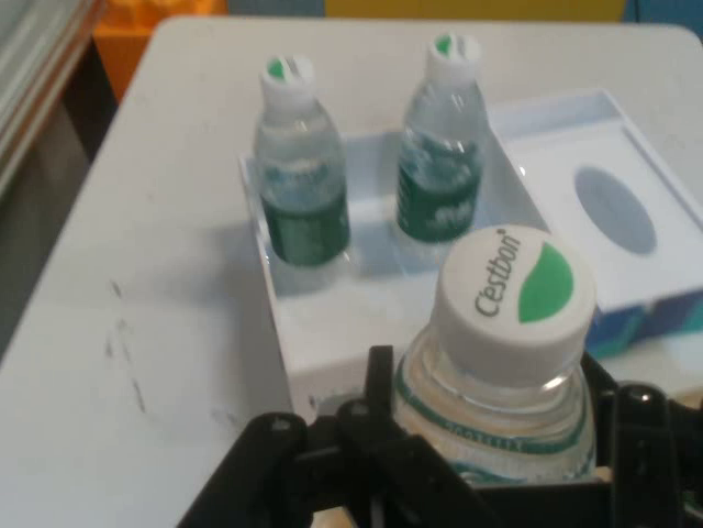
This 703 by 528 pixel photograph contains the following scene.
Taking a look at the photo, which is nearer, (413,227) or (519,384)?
(519,384)

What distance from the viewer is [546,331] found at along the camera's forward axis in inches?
5.34

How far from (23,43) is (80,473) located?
0.622 meters

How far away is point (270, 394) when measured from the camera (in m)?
0.451

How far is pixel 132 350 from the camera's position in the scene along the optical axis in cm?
47.6

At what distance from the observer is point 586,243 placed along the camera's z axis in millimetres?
436

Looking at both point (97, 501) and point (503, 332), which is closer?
point (503, 332)

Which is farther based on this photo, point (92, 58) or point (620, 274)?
point (92, 58)

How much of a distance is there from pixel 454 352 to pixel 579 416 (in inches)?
1.26

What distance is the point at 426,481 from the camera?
10.3cm

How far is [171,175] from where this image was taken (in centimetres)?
58.8

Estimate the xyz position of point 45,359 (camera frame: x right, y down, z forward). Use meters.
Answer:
(-0.217, 0.068, 0.473)

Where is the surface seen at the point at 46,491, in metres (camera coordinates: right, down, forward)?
(-0.189, 0.141, 0.414)

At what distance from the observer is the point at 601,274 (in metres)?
0.420

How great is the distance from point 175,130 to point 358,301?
0.867ft

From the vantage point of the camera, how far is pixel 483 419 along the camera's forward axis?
0.150 meters

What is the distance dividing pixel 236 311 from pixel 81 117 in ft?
2.316

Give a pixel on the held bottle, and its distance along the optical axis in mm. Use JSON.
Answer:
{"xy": [511, 374], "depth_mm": 141}
